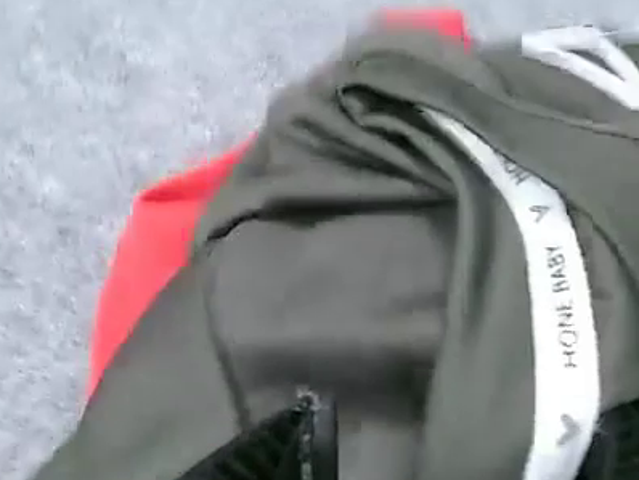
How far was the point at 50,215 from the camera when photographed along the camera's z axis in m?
0.272

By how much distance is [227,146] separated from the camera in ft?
0.910

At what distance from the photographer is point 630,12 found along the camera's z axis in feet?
0.933

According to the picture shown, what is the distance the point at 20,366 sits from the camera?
26.4 cm

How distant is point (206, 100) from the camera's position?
0.280 m

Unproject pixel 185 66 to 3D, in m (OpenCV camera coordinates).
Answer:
(-0.050, -0.065, 0.282)

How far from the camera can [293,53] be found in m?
0.283

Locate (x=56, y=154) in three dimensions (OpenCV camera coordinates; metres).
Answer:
(-0.095, -0.031, 0.276)

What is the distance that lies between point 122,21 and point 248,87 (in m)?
0.053

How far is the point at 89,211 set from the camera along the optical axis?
27.3 centimetres

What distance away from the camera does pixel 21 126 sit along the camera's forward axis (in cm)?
27.7

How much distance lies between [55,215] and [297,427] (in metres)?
0.188

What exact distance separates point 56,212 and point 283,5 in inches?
4.51

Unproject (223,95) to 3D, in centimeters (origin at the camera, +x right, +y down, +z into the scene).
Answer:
(-3.6, -5.4, 28.0)

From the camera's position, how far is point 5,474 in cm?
25.7
